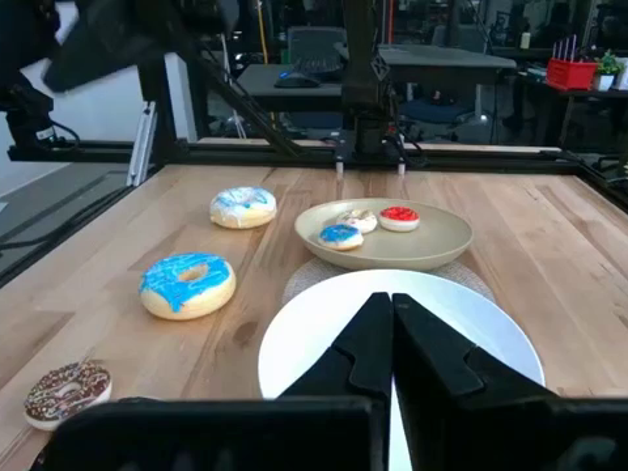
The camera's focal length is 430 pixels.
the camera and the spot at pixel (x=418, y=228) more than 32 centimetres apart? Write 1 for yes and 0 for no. 1
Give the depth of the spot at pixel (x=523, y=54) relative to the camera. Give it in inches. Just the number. 121.2
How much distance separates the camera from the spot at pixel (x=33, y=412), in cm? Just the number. 27.9
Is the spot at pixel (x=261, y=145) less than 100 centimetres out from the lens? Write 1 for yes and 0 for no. 1
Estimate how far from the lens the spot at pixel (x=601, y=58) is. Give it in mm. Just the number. 2309
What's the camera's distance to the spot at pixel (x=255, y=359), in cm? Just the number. 33.4
